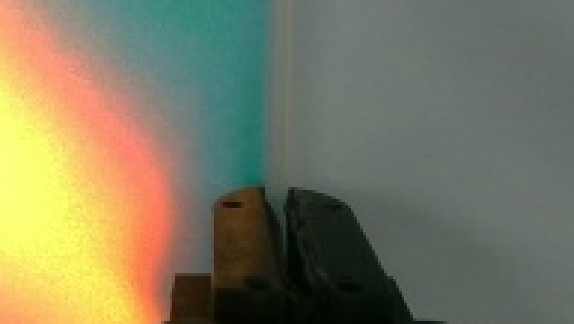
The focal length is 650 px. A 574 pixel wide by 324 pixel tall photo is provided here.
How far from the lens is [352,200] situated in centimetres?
10.8

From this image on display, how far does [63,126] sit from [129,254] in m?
0.02

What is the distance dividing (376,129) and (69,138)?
0.05 meters

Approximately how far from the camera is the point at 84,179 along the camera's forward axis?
0.348 feet

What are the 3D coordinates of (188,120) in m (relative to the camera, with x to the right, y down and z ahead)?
(-0.016, -0.007, 0.106)

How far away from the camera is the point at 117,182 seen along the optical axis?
0.11 m

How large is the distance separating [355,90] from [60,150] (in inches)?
1.94

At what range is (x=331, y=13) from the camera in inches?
4.12

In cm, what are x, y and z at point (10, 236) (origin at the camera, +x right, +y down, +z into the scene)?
(-4.8, 1.3, 10.7)

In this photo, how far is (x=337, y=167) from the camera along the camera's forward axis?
0.351ft

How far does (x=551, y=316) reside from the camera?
11.1 centimetres

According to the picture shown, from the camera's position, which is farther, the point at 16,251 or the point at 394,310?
the point at 16,251

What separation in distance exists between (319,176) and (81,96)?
0.04m

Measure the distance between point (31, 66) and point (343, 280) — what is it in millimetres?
64

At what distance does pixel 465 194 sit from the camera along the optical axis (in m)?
0.11

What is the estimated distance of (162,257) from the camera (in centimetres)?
10.7

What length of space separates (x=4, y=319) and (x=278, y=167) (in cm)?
5.5

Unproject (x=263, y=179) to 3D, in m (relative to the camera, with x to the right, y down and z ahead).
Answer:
(-0.004, 0.003, 0.106)

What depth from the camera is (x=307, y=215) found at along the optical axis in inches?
3.57

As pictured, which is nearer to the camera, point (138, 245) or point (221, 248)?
point (221, 248)
